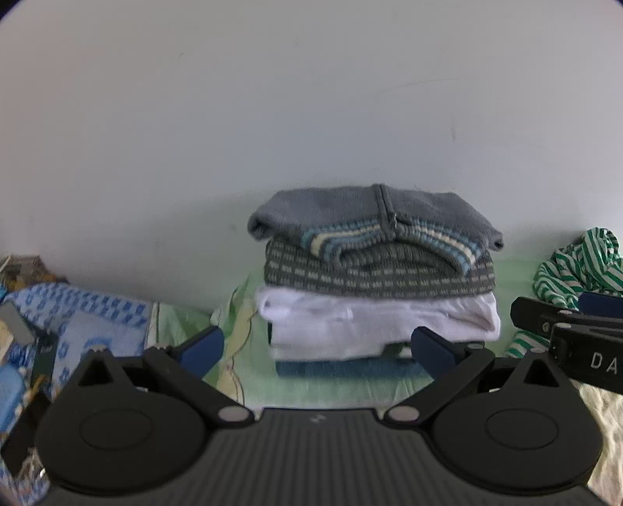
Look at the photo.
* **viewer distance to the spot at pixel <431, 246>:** 246 millimetres.
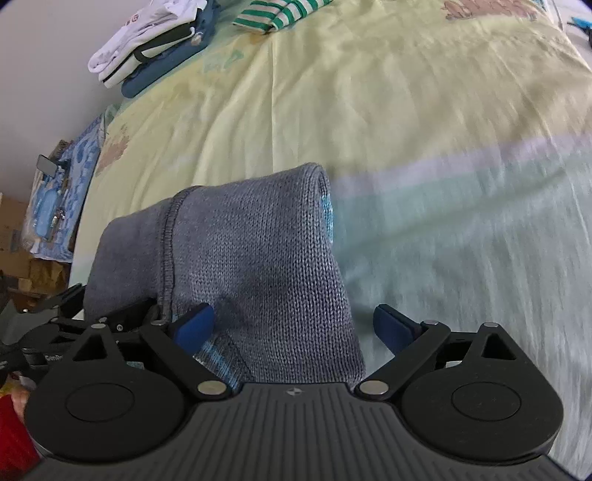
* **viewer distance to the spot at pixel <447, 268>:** 147 millimetres.
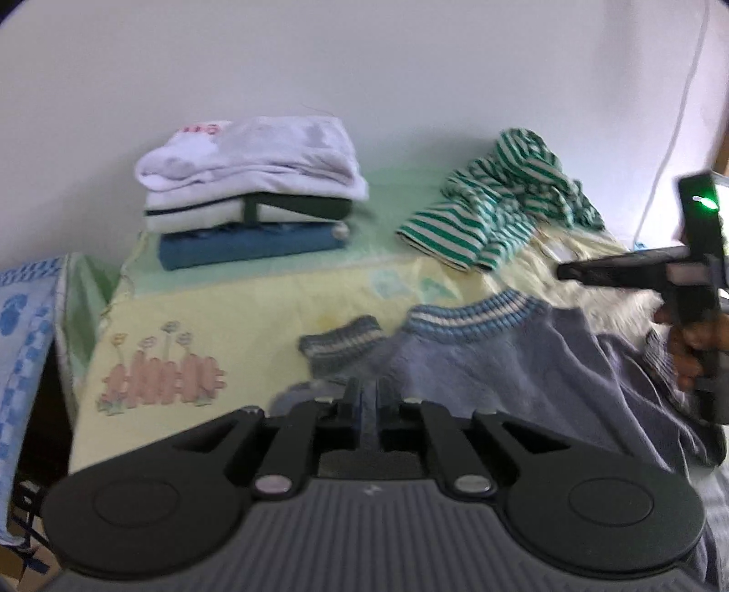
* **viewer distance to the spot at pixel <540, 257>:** 429 millimetres.
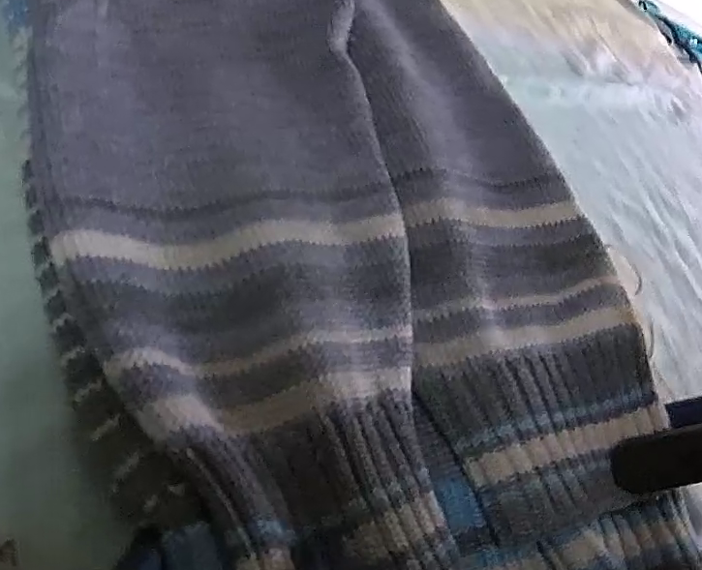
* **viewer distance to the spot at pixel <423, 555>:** 169 millimetres.
